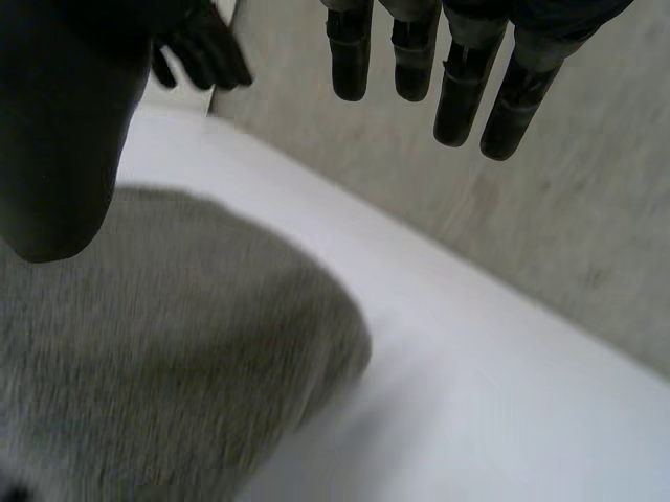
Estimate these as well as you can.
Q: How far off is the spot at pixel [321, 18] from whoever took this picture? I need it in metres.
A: 0.718
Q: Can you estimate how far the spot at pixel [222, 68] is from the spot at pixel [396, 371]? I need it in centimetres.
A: 24.5
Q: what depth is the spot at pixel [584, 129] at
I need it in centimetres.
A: 52.8
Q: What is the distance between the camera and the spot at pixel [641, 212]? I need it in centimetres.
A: 50.7
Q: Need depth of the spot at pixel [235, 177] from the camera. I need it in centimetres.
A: 57.2
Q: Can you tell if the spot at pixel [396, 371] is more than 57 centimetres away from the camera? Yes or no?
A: no
